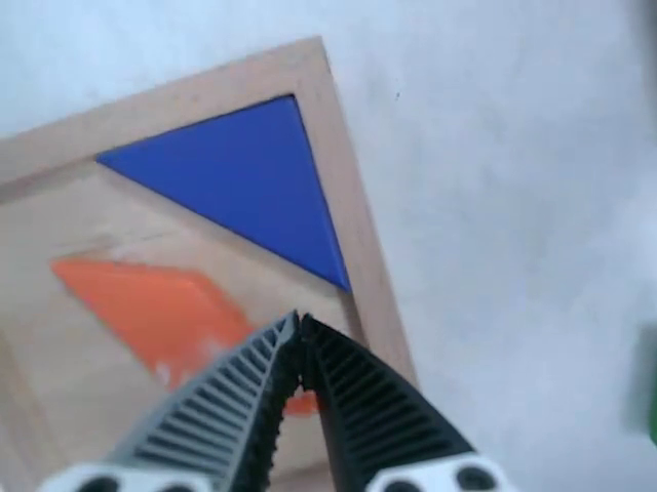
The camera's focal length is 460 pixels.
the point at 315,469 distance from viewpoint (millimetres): 130
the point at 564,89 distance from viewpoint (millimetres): 109
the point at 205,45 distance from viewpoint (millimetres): 108
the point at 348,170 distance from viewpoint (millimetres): 108
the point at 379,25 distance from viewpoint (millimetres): 107
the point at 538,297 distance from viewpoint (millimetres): 121
